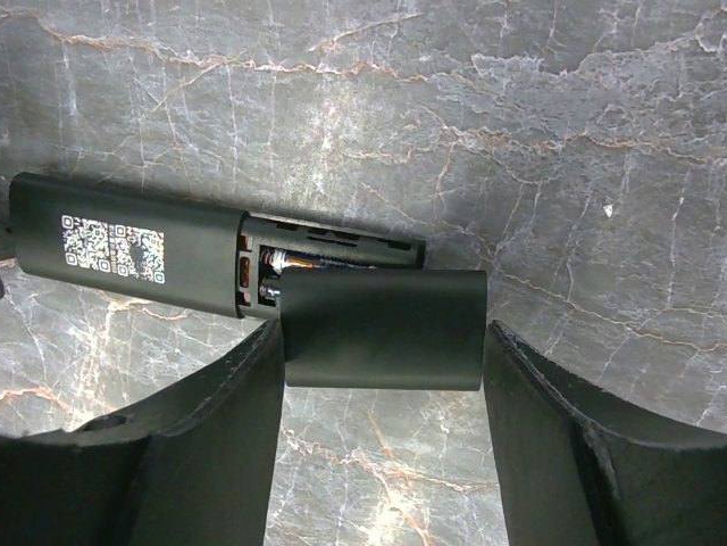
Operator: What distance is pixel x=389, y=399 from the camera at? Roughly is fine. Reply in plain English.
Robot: The estimated depth of pixel x=389, y=399 from the camera is 18 centimetres.
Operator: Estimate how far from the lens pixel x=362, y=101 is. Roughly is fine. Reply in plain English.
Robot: The distance between the lens and pixel x=362, y=101 is 16 centimetres.
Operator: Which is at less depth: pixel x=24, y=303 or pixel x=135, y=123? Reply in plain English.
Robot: Between pixel x=135, y=123 and pixel x=24, y=303, the nearer to the camera turns out to be pixel x=135, y=123.
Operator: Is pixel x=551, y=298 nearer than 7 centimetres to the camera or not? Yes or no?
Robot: no
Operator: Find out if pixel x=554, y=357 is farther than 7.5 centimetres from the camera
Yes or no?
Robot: yes
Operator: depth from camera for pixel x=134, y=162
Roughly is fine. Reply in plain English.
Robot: The camera is separated from pixel x=134, y=162 by 18 centimetres.
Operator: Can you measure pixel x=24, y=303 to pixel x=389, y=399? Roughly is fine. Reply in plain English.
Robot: Pixel x=24, y=303 and pixel x=389, y=399 are 16 centimetres apart.
